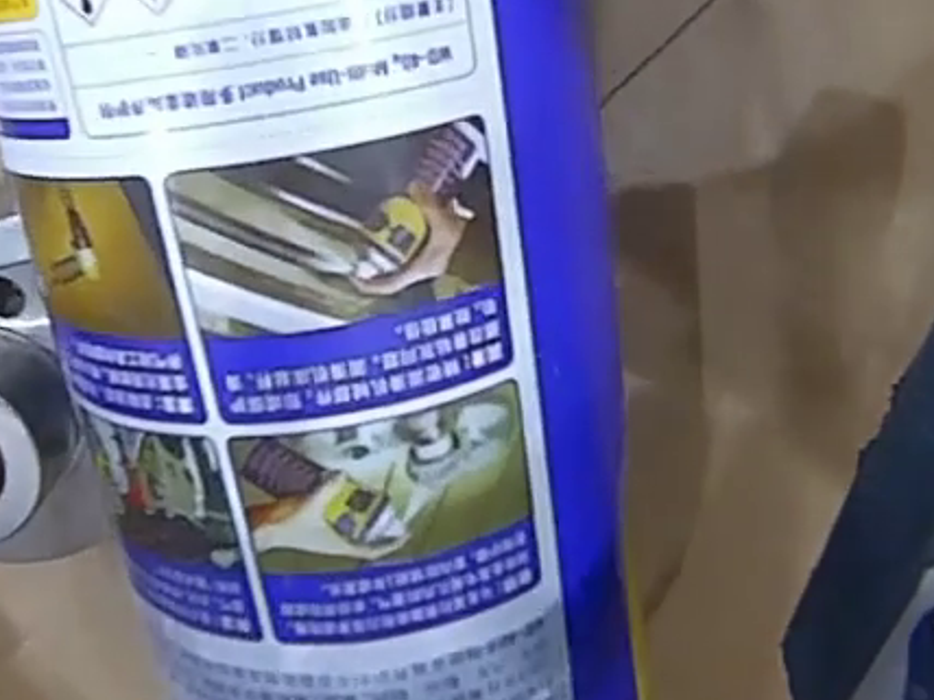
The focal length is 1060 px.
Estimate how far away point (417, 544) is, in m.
0.10
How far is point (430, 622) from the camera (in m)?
0.10
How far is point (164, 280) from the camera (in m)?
0.09
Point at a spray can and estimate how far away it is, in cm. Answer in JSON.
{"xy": [186, 33], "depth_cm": 8.2}
